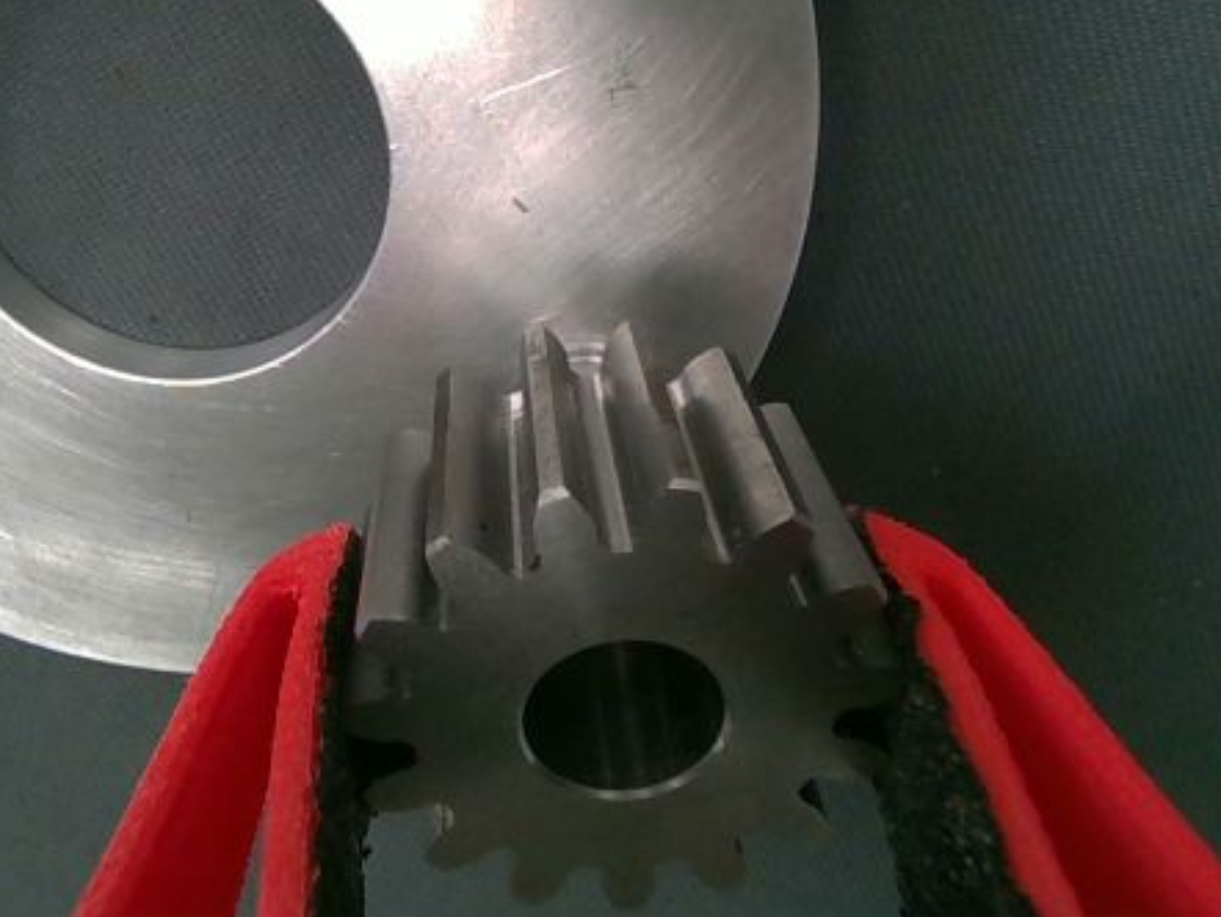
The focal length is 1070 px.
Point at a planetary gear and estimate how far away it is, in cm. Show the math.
Pixel: (622, 680)
Edge pixels: (361, 594), (879, 637)
Size in pixels = √((879 - 361)² + (637 - 594)²) = 520 px
Actual size ≈ 3.9 cm
Depth = focal length × actual size / size in pixels = 1070 × 3.9 / 520 = 8.0 cm
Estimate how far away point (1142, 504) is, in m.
0.131
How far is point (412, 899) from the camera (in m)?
0.161
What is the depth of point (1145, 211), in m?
0.115
